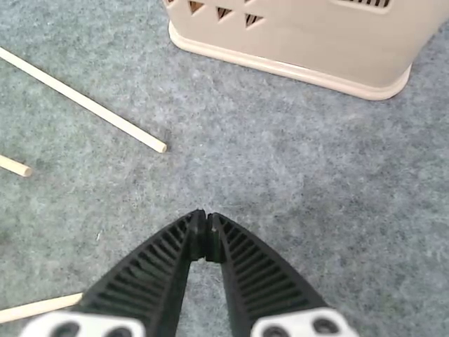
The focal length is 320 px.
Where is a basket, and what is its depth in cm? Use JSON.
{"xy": [302, 49], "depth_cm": 16.5}
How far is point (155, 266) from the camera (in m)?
0.093
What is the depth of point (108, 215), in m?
0.168
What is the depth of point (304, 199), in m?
0.161
